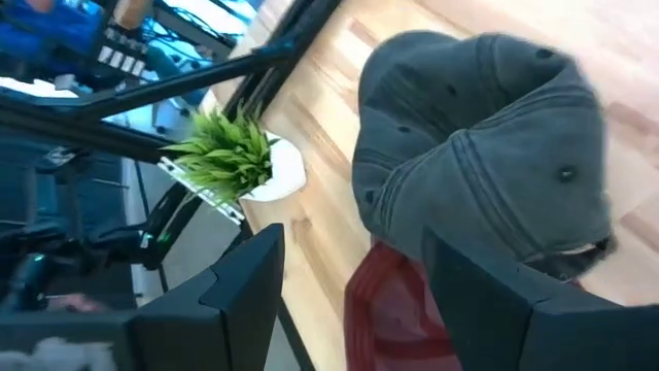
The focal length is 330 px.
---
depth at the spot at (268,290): 3.4 inches
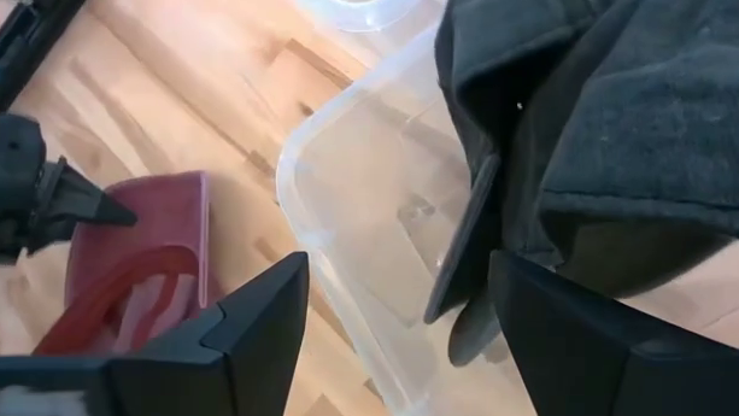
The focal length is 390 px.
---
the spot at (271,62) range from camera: 15.8 inches
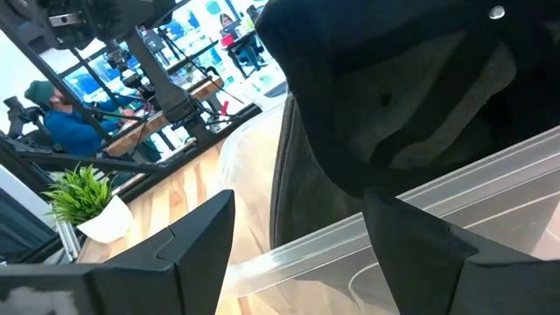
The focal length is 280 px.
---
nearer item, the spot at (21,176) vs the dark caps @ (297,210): the dark caps @ (297,210)
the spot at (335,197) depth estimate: 7.8 inches
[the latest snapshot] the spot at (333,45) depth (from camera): 6.2 inches
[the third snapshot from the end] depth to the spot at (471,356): 3.1 inches
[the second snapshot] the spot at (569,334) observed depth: 2.8 inches
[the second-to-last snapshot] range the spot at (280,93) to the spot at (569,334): 14.6 inches
